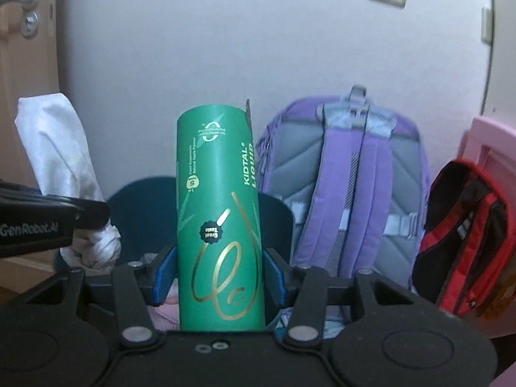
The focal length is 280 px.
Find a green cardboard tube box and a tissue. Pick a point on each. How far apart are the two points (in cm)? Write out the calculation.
Green cardboard tube box: at (217, 217), depth ≈ 12.8 cm
Tissue: at (57, 148), depth ≈ 14.6 cm
Gap across the image ≈ 10.3 cm
Depth gap = 14.6 − 12.8 = 1.8 cm
Straight-line distance = √(gap across the image² + depth gap²) = √(10.3² + 1.8²) = 10.5 cm
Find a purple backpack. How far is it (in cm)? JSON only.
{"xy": [348, 187], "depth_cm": 43.2}
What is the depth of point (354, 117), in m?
0.445
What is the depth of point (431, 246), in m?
0.450
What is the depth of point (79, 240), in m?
0.155
